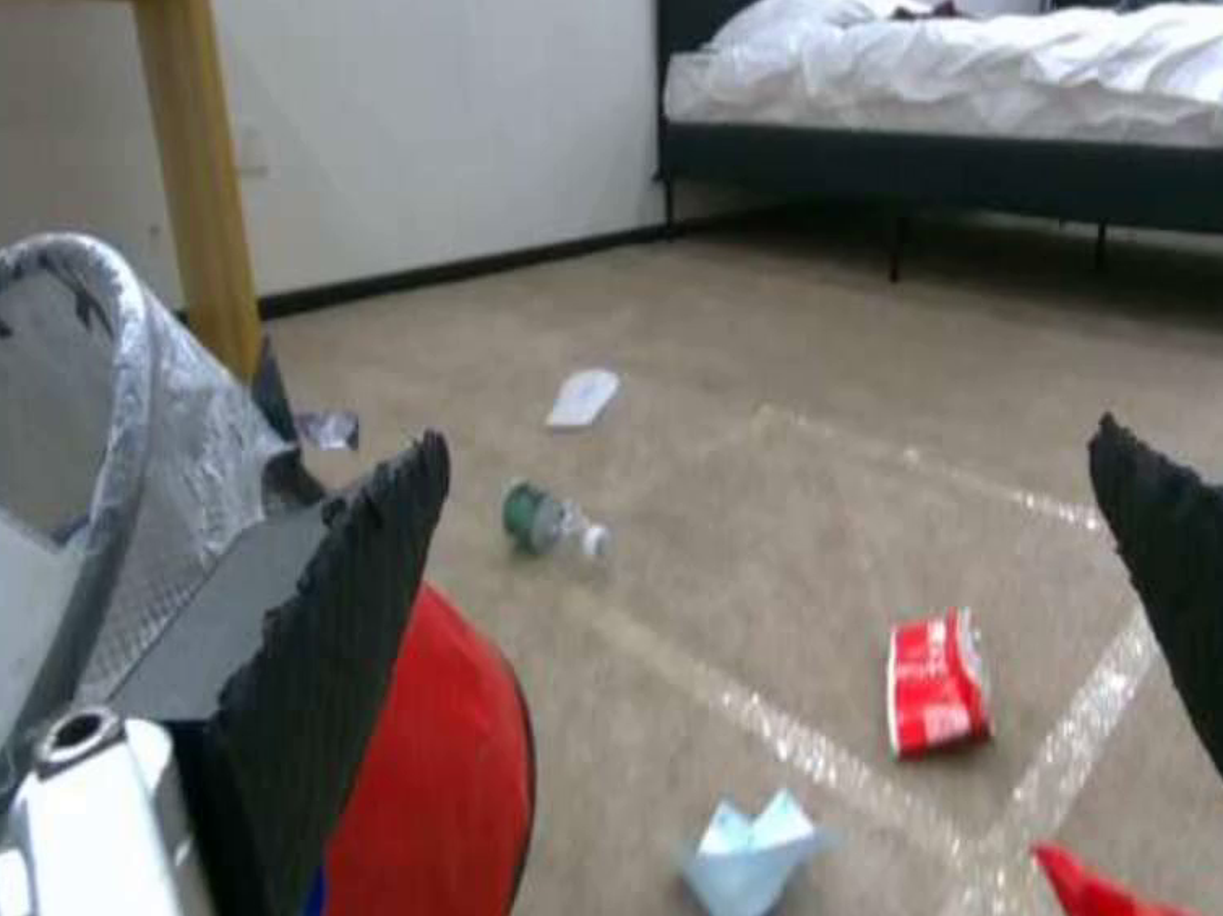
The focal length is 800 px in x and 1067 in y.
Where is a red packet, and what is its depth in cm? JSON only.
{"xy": [938, 693], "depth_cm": 71.4}
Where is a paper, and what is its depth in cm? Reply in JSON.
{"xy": [743, 863], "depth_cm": 54.4}
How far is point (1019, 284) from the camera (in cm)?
230.4
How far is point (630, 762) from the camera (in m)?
0.701
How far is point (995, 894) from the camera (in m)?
0.582
